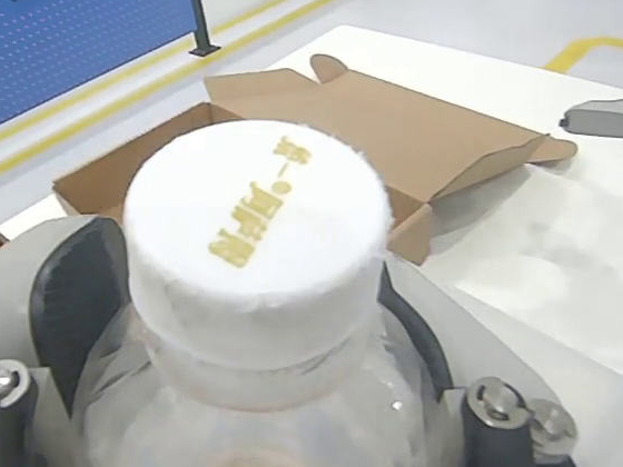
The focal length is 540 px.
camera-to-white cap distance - 78 mm
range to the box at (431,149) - 565 mm
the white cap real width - 38 mm
